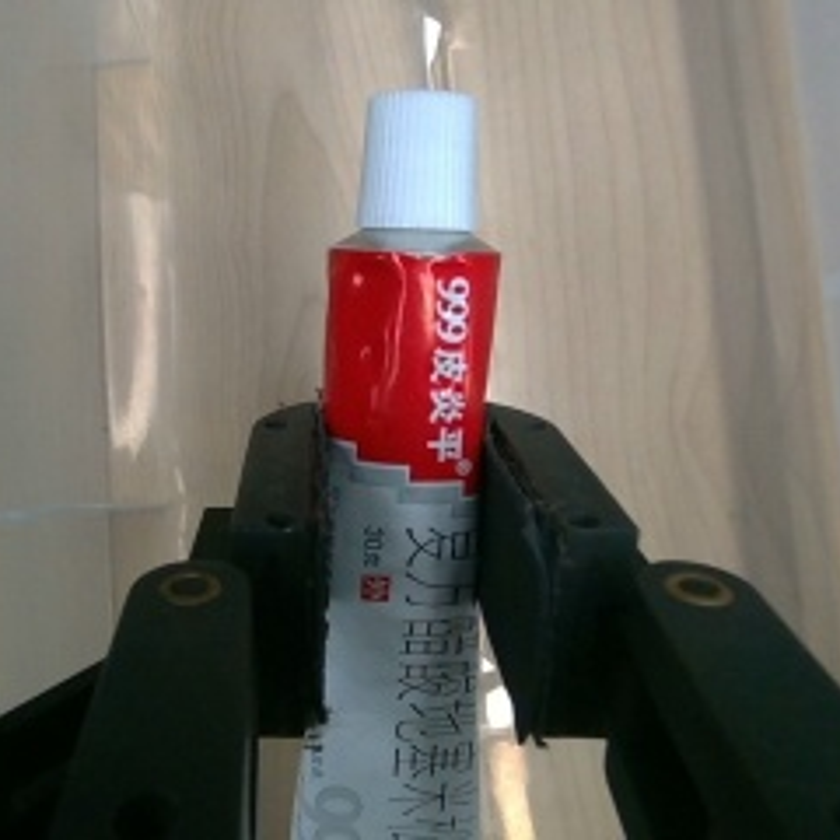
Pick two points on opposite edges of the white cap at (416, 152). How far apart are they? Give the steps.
True size: about 1.6 cm
Opposite edges: (416, 92), (416, 229)
Size in the image = 229 - 92 = 137 px
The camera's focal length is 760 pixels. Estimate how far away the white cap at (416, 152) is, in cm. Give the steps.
Depth = focal length * true size / size in the image = 760 * 1.6 / 137 = 8.9 cm
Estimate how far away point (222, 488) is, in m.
0.197
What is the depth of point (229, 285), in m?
0.203
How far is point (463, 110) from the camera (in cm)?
8.9
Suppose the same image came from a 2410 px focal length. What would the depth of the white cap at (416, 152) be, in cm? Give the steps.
Depth = focal length * true size / size in the image = 2410 * 1.6 / 137 = 28.1 cm
